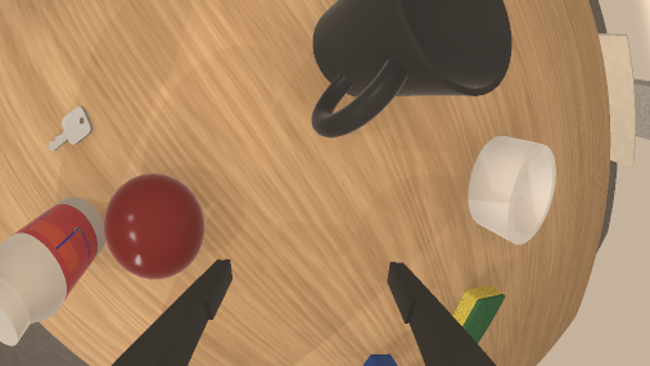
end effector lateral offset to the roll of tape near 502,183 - 15 cm right
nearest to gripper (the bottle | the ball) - The ball
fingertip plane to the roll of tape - 8 cm
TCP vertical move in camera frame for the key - Up
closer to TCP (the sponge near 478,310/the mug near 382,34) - The mug
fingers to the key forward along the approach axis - 2 cm
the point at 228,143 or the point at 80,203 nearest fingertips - The point at 228,143
